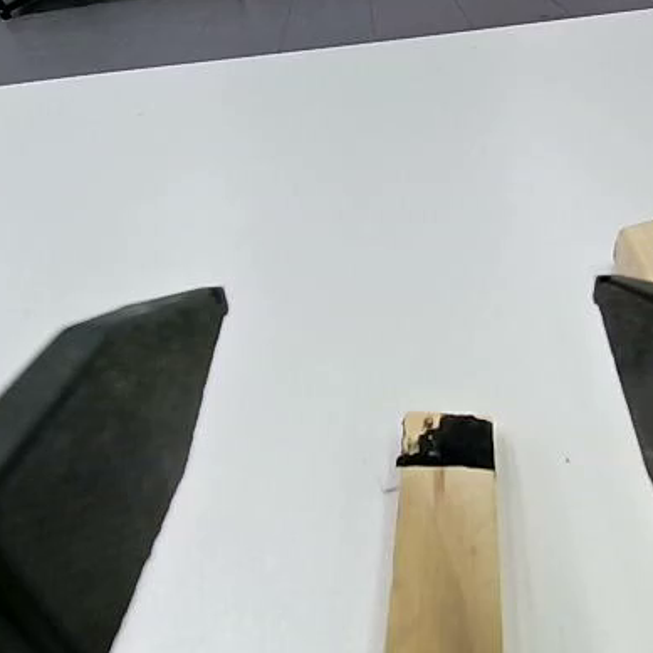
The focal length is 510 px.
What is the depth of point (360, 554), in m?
0.155
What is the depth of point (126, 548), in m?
0.063
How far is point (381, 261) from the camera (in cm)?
25.3
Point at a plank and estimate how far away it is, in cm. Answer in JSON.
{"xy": [447, 581], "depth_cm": 13.7}
